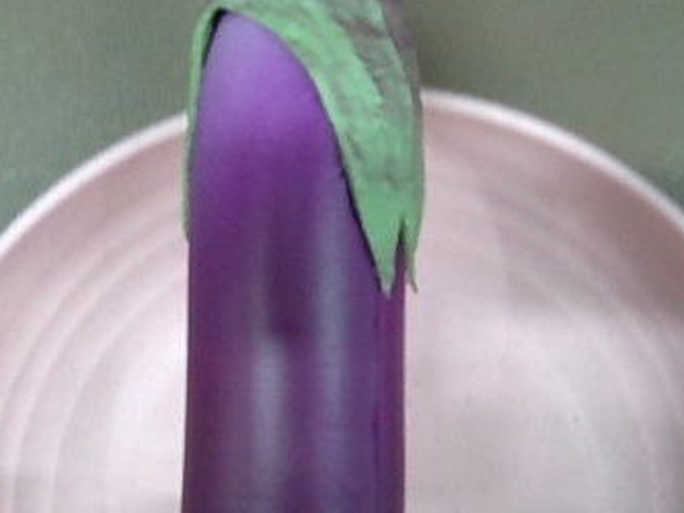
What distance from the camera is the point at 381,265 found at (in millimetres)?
102

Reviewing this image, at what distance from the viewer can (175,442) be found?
7.22 inches

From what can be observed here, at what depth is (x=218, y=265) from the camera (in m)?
0.10

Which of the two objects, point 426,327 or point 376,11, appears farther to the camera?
point 426,327

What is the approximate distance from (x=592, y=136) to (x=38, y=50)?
0.13 metres

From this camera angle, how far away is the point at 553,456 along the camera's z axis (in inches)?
7.26

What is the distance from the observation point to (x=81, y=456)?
0.18 metres

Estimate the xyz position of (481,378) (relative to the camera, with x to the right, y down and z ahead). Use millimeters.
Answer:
(33, 29, 185)

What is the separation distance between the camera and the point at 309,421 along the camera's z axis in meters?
0.10

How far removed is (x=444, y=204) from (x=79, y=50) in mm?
91

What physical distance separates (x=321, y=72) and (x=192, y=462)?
0.05 m

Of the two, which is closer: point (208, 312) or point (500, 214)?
point (208, 312)

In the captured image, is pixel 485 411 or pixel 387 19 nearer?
pixel 387 19

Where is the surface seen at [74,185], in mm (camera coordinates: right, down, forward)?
(-53, -14, 159)

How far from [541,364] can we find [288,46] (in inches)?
4.39

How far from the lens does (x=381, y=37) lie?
0.339 feet

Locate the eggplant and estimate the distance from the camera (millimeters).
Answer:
(294, 421), 101 millimeters

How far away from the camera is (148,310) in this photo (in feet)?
0.59

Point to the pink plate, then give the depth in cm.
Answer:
(602, 438), 18.3 cm
